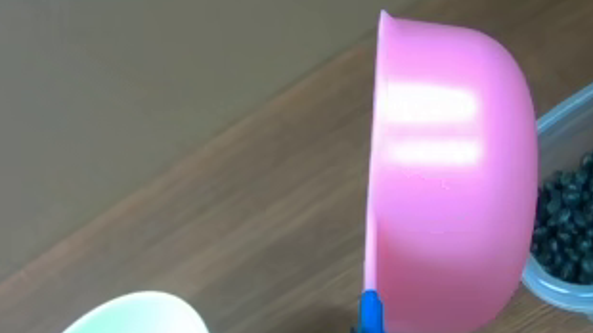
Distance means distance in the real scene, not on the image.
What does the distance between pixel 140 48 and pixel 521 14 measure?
33.9 cm

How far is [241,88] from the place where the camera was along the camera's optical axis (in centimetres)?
62.5

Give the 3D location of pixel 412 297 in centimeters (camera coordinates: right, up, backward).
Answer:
(2.0, -2.2, -10.4)

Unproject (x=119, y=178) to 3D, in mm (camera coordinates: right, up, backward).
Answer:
(-175, -12, -659)

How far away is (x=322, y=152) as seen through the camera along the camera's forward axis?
21.55 inches

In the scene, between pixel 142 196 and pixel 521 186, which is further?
pixel 142 196

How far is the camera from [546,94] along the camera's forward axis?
447 millimetres

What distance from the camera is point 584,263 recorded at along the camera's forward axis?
0.293m

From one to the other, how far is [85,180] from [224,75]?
177 mm

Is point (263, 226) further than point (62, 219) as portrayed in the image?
No

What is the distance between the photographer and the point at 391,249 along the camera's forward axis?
0.101 m

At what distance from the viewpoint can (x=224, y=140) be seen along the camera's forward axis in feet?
2.095

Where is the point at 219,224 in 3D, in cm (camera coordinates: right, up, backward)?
(-6.5, -5.1, -56.4)

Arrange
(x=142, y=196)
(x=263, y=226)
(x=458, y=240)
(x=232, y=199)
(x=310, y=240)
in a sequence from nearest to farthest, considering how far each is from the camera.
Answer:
(x=458, y=240), (x=310, y=240), (x=263, y=226), (x=232, y=199), (x=142, y=196)

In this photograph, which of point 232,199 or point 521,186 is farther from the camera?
point 232,199

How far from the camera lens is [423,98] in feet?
0.336

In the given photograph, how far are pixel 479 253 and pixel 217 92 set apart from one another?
0.539 meters

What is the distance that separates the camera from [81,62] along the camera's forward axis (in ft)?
1.875

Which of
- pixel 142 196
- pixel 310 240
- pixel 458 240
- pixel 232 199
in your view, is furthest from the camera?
pixel 142 196

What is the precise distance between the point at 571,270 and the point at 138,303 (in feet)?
0.830

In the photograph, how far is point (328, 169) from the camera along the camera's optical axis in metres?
0.530

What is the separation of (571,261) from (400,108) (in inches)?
9.38

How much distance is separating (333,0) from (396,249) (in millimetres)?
517
